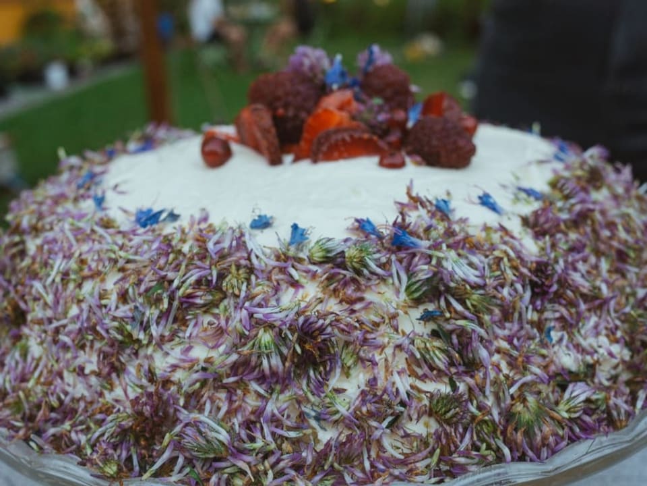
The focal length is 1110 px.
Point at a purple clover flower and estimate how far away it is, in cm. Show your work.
Pixel: (309, 62)
Edge pixels: (290, 57), (329, 67)
Apparent span = sqrt((329 - 290)^2 + (67 - 57)^2) = 40 px
True span ≈ 1.5 cm
Depth = focal length * true span / apparent span = 1110 * 1.5 / 40 = 41.6 cm
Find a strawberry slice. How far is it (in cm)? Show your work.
Pixel: (346, 144)
Edge pixels: (312, 146), (387, 145)
Apparent span = sqrt((387 - 312)^2 + (146 - 145)^2) = 75 px
True span ≈ 2.6 cm
Depth = focal length * true span / apparent span = 1110 * 2.6 / 75 = 38.5 cm
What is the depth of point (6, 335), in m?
0.387
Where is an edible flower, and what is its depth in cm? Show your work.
Pixel: (154, 217)
Edge pixels: (135, 218), (179, 216)
Apparent span = sqrt((179 - 135)^2 + (218 - 216)^2) = 44 px
True span ≈ 1.4 cm
Depth = focal length * true span / apparent span = 1110 * 1.4 / 44 = 35.3 cm
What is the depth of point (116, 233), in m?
0.362
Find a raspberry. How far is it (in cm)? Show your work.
Pixel: (286, 100)
Edge pixels: (271, 73), (300, 137)
Apparent span = sqrt((300 - 271)^2 + (137 - 73)^2) = 70 px
True span ≈ 2.6 cm
Depth = focal length * true span / apparent span = 1110 * 2.6 / 70 = 41.2 cm
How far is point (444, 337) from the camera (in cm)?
33.5
